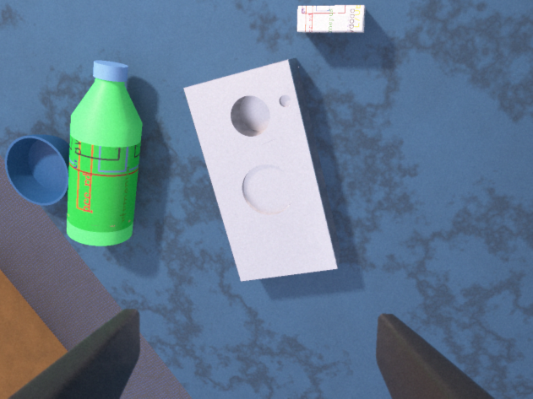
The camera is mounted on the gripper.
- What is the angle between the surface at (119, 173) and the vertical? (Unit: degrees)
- Roughly 35°.
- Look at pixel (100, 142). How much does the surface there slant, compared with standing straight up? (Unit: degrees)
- Roughly 69°.
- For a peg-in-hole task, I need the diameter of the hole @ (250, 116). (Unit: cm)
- Roughly 4 centimeters.
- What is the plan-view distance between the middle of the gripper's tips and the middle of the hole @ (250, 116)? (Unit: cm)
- Roughly 8 centimeters.
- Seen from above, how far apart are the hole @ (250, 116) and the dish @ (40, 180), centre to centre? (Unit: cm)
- Roughly 24 centimeters.
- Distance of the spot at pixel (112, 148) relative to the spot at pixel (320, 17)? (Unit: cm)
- Roughly 22 centimeters.
